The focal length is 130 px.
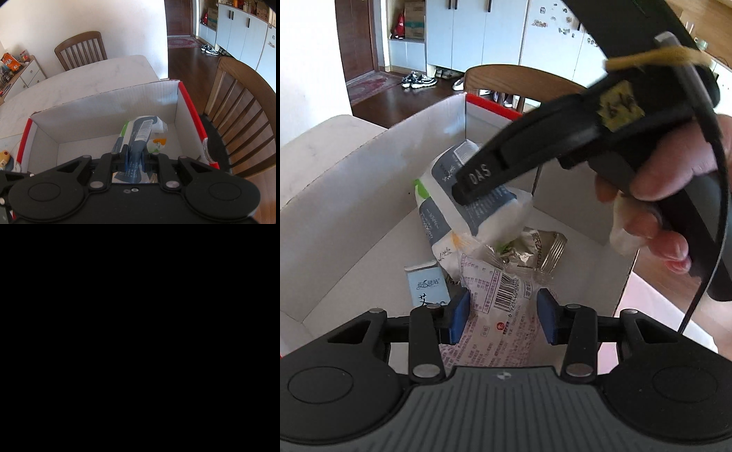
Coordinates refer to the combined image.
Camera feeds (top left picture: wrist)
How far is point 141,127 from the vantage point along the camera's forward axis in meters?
0.139

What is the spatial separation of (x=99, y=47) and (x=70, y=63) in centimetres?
32.1

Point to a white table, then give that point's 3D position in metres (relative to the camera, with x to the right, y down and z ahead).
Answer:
(85, 82), at (-0.166, -0.118, 0.397)

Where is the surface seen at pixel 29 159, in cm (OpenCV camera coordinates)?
(-18.5, 7.3, 15.8)

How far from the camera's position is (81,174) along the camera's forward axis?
0.211 ft

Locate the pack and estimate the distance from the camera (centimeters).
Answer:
[142,131], 13.5 centimeters

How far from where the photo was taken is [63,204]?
0.123 ft

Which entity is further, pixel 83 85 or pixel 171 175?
pixel 83 85

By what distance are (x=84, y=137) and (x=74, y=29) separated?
3.417 ft

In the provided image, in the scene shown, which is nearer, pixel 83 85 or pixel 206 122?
pixel 83 85

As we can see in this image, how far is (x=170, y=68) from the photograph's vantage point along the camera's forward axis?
1639mm

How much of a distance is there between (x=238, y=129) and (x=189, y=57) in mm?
1420

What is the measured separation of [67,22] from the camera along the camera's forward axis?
2.390ft

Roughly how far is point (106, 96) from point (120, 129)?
0.282 ft

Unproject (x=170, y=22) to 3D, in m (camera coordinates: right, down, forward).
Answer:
(0.722, -2.000, 2.055)

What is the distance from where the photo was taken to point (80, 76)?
0.429m

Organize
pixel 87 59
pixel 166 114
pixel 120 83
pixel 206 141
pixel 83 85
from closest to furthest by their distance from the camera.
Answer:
pixel 206 141 → pixel 166 114 → pixel 120 83 → pixel 83 85 → pixel 87 59

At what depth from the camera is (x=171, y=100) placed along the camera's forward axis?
0.658 feet

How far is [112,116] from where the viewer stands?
22.0 centimetres
